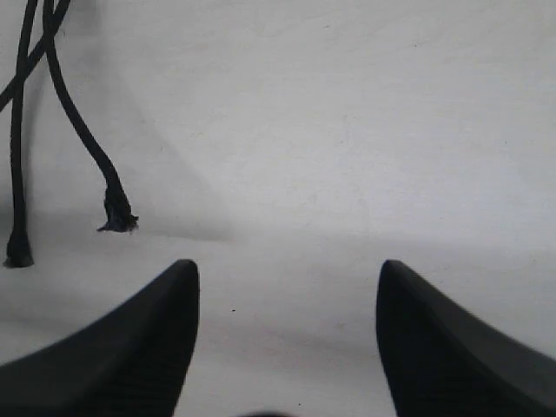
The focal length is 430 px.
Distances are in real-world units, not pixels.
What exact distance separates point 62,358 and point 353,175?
0.233 meters

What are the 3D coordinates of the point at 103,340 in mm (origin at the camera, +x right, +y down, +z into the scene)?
(-30, 26, 74)

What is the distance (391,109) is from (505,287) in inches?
5.03

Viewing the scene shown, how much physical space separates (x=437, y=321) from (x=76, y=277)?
297mm

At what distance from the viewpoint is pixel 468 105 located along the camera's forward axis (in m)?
0.270

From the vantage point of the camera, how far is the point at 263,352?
28.3cm

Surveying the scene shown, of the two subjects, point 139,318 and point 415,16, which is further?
point 415,16

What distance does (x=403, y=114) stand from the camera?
0.278 m

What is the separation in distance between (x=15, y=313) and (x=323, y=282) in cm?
23.5

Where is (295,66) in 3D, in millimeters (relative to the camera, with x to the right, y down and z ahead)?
(13, -86, 297)

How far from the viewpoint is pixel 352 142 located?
11.16 inches

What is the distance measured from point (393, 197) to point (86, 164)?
22.6 centimetres

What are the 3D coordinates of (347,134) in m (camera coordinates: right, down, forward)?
(0.047, -0.038, 0.285)

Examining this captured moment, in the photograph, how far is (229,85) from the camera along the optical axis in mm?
306

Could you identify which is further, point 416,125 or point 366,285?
point 416,125

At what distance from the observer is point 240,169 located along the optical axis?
29.9 centimetres

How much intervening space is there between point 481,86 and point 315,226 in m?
0.136

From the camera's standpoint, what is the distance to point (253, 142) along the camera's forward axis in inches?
11.75

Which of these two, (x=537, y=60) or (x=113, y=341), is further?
(x=537, y=60)

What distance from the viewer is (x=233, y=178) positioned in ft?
0.981

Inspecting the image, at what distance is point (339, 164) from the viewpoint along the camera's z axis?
28.4 cm

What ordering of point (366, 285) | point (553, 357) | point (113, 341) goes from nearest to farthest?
point (113, 341) → point (366, 285) → point (553, 357)

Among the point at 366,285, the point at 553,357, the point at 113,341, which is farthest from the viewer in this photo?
the point at 553,357
